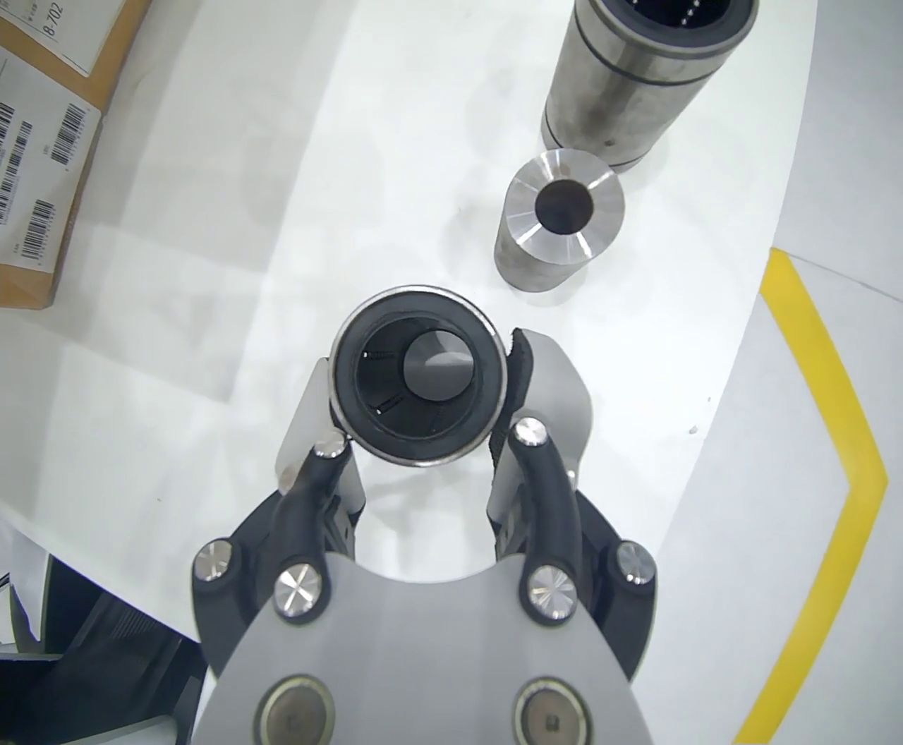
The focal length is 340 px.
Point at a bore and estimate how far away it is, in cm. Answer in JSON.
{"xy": [558, 219], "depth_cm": 11.5}
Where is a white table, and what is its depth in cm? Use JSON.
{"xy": [211, 298], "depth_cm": 17.6}
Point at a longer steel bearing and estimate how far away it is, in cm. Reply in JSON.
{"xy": [645, 72], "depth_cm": 9.0}
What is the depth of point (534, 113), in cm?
15.3
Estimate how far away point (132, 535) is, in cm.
18.3
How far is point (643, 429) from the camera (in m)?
0.149
